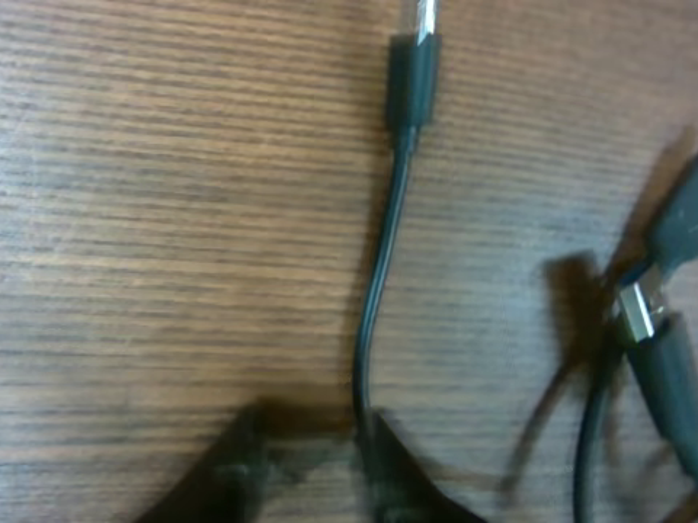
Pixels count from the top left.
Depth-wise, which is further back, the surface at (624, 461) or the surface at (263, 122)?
surface at (624, 461)
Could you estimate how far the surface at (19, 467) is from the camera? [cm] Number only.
8.6
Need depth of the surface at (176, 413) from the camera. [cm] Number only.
9.2
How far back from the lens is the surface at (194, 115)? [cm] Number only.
8.6
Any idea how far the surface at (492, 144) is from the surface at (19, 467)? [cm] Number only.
11.5
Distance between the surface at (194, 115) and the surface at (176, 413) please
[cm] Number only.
5.8
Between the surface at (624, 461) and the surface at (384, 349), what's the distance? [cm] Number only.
7.4
